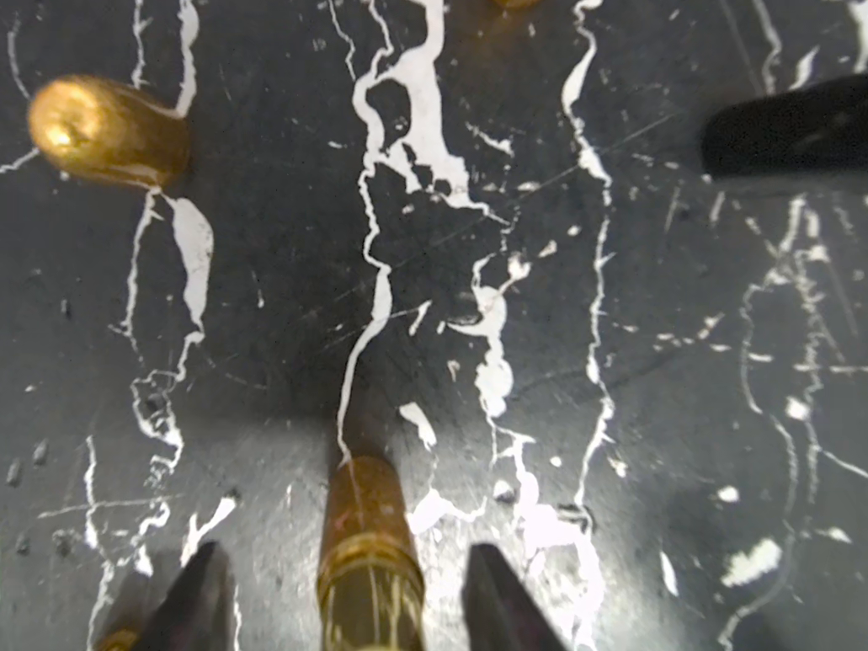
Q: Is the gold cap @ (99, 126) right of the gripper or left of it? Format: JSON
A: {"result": "left"}
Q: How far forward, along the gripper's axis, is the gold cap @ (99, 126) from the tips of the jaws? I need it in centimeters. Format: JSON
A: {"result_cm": 3.1}
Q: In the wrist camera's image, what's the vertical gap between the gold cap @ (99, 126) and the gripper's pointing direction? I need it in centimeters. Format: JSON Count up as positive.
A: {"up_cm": 6.4}
